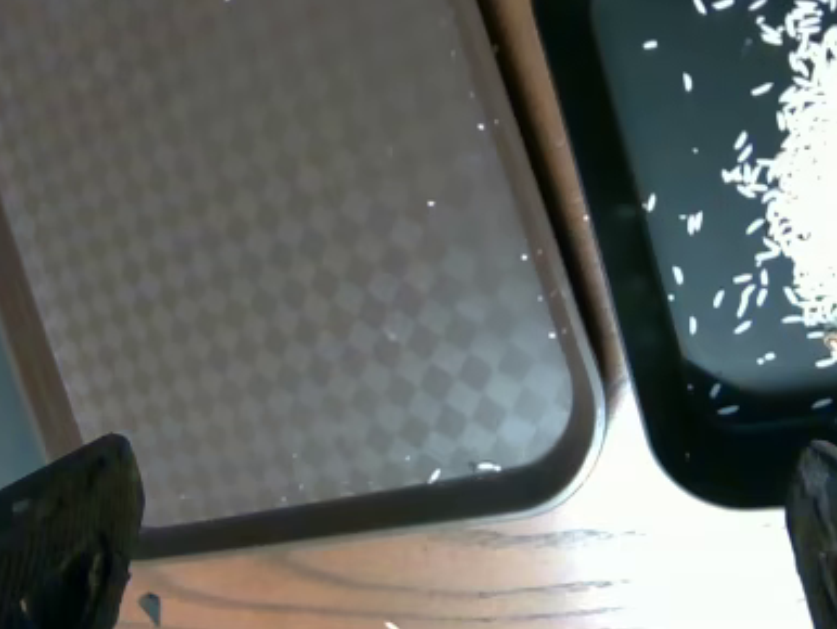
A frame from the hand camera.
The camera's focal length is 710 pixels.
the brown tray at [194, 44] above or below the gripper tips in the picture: Above.
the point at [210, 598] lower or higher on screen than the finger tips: Lower.
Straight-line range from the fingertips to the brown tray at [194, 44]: 27 centimetres.
